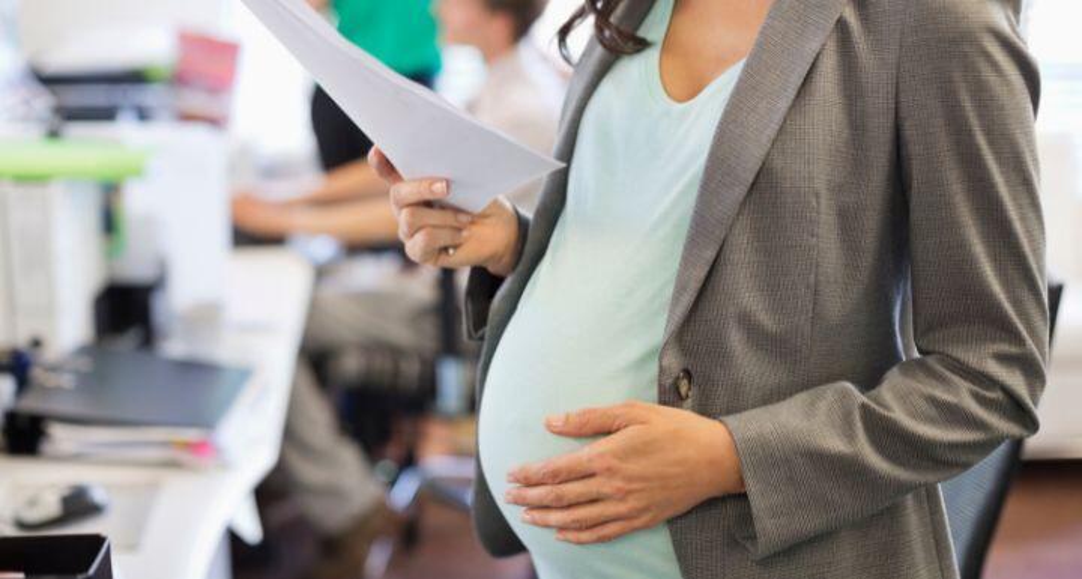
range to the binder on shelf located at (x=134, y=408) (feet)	8.5
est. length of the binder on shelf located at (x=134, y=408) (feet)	1.0
